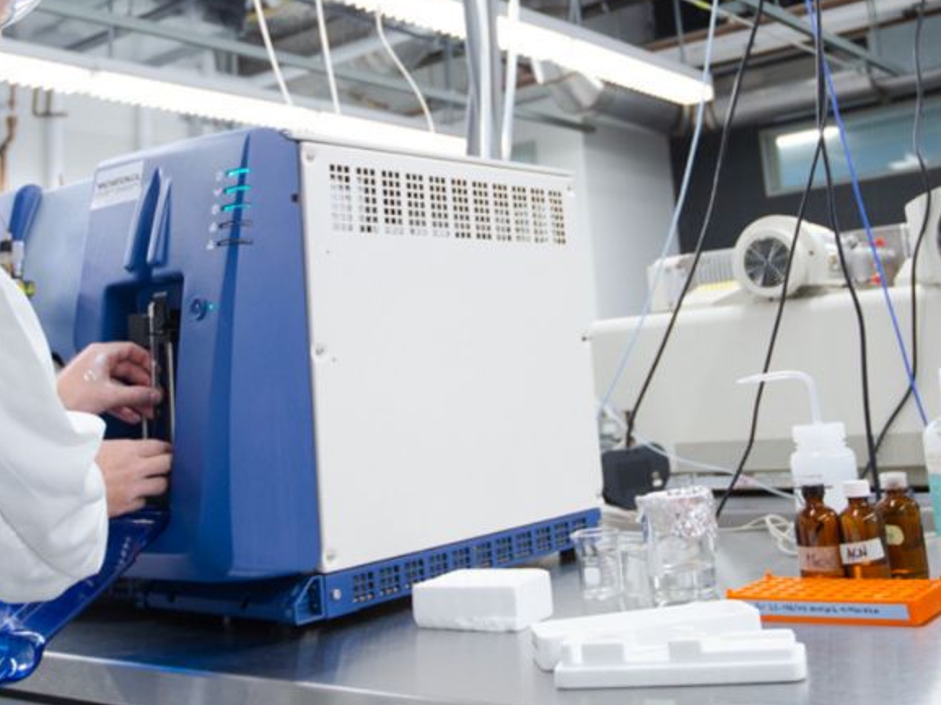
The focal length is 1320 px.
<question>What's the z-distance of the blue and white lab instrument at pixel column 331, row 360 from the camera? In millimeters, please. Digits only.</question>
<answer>1337</answer>
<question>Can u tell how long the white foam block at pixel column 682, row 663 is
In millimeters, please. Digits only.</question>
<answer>198</answer>
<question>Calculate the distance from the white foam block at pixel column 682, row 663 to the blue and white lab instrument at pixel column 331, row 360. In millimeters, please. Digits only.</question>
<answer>482</answer>
